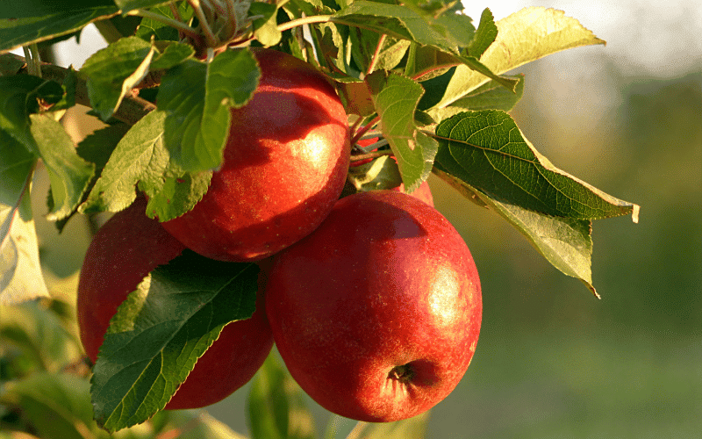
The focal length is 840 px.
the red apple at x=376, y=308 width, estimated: 0.076 m
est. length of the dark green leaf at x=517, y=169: 0.075 m
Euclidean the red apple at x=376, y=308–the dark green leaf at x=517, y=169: 0.069 m
